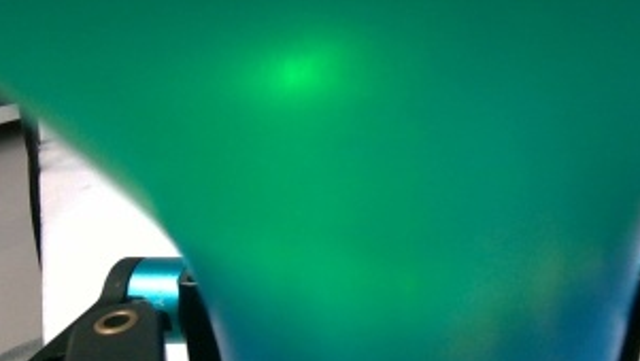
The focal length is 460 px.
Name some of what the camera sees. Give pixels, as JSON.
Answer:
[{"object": "bottle", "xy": [375, 192]}]

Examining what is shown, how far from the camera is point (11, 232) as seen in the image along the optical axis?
139.6cm

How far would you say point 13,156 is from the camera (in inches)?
69.07

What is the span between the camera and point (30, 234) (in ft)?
4.510

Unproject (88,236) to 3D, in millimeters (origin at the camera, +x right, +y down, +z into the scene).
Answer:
(-109, 27, 223)

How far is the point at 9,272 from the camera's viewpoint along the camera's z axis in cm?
125.1

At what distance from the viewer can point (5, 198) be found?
154.5cm

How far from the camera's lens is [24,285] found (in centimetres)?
120.1

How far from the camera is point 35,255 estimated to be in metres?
1.288

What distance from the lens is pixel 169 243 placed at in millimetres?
211

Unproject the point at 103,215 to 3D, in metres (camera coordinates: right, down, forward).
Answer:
(-0.108, 0.018, 0.236)
